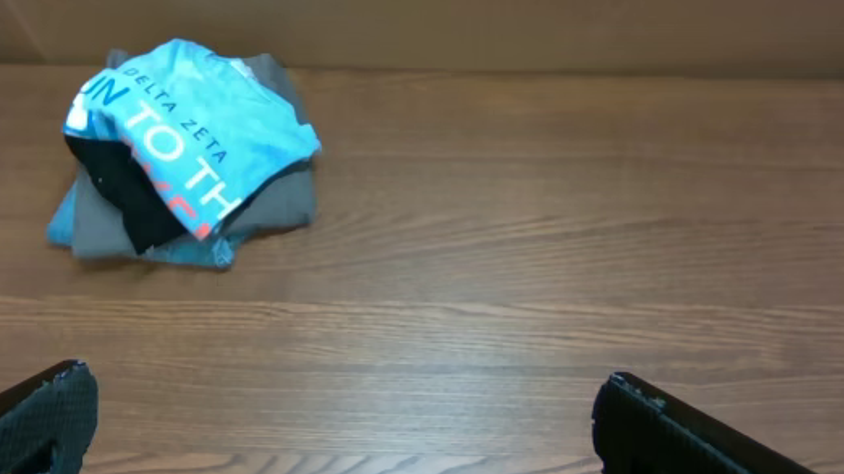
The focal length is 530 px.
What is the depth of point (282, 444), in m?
0.528
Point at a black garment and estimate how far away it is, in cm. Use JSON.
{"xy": [123, 185], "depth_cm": 55.4}
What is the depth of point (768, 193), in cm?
70.0
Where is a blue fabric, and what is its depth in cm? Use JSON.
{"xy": [209, 253], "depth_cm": 59.7}
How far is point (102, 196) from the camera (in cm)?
58.8
